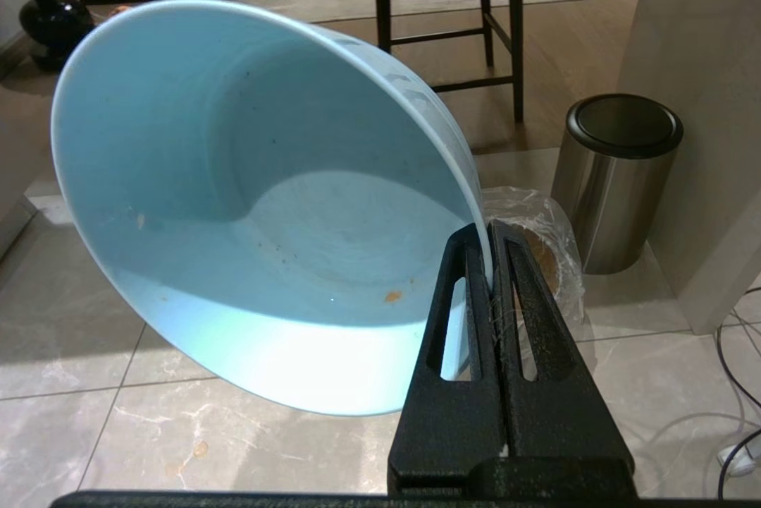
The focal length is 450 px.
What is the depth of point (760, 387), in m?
0.795
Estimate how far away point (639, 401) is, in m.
0.791
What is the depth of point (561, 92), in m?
1.511
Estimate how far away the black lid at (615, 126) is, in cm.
78.2
